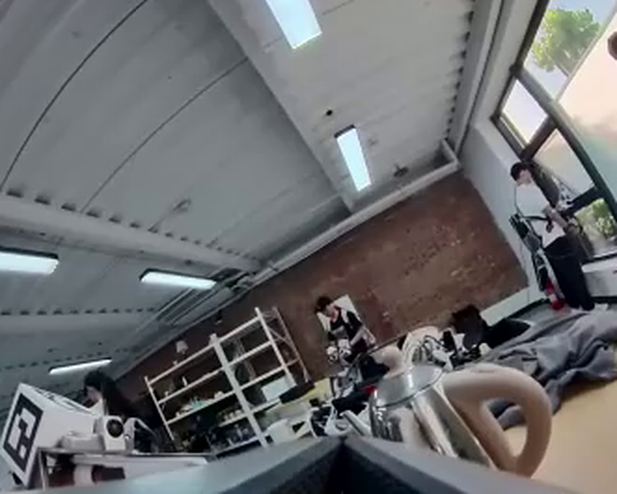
Locate the kettle with one point. Return JSON. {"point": [459, 409]}
Please report the distance between the lens and point (448, 267). (in m) Return JSON. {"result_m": 3.88}
